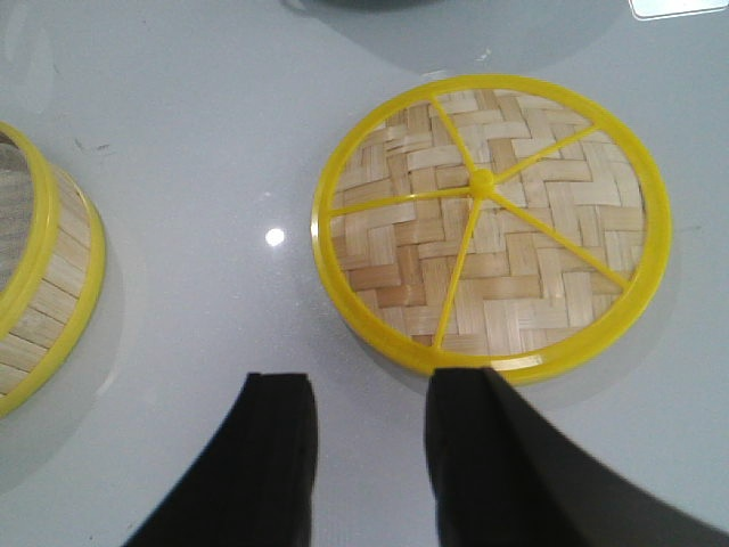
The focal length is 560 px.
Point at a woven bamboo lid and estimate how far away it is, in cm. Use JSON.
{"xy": [492, 217], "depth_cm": 33.1}
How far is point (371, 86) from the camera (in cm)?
43.8
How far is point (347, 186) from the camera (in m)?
0.37
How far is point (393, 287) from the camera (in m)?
0.33
